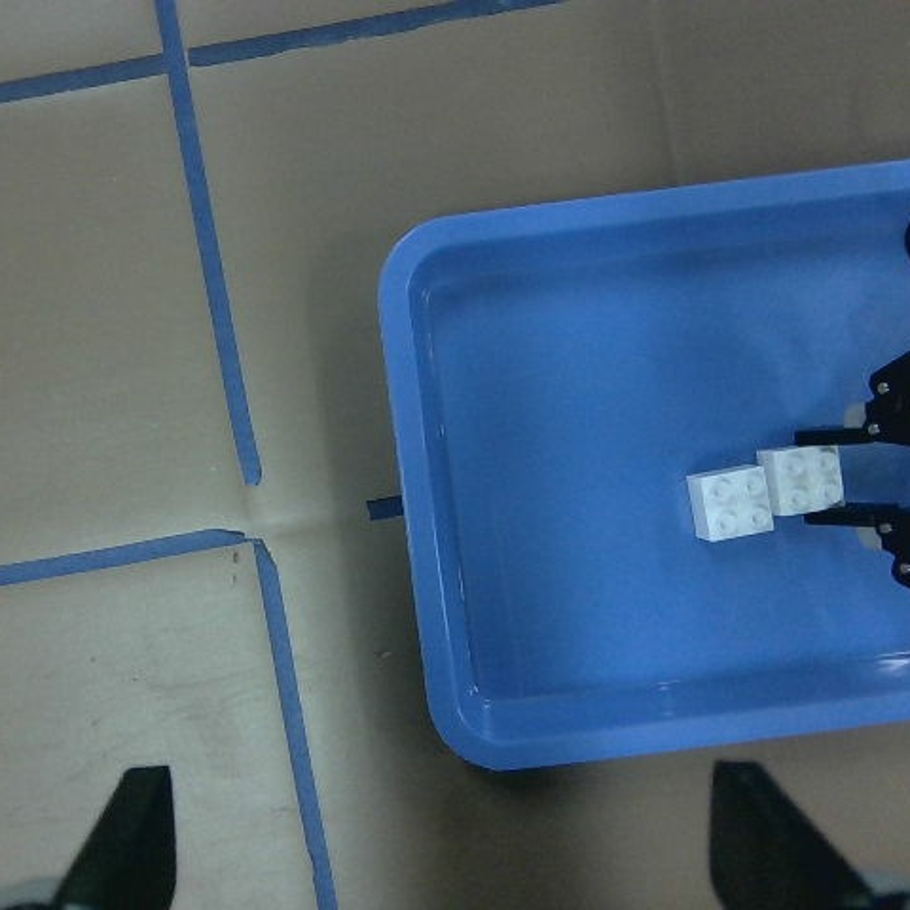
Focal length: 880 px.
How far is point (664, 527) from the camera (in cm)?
44.9
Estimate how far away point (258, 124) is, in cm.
44.2
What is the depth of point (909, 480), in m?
0.447
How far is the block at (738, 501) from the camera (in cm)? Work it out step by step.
Actual size ≈ 3.6 cm
Endpoints: (693, 510), (768, 496)
Apparent size = √((768 − 693)² + (510 − 496)²) = 76 px
Distance = focal length × actual size ÷ apparent size = 880 × 3.6 ÷ 76 = 41.7 cm
